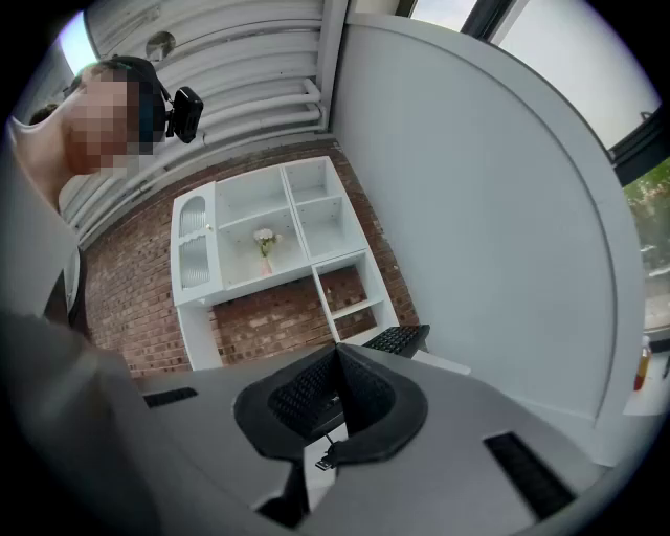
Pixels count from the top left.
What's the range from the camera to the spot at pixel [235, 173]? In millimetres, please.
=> 1174 mm
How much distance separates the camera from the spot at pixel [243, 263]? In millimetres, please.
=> 901 mm
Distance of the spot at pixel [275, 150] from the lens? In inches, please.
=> 50.9 in
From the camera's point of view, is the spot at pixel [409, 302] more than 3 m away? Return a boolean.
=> False
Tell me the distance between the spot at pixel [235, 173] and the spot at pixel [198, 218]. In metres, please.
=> 0.766 m
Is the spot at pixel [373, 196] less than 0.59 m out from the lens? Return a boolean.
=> False
